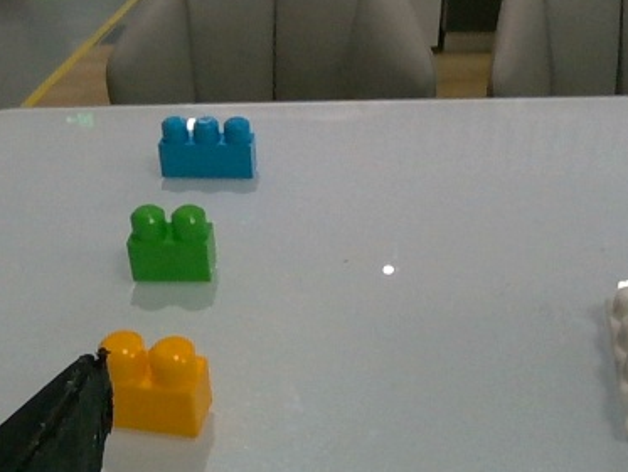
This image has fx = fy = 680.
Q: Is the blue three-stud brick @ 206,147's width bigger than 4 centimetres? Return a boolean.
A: True
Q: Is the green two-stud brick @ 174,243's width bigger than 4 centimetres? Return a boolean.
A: True
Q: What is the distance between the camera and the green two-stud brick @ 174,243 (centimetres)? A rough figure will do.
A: 53 centimetres
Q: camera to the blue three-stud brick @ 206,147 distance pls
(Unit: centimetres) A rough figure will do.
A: 68 centimetres
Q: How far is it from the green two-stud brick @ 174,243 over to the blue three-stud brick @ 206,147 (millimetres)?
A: 181 millimetres
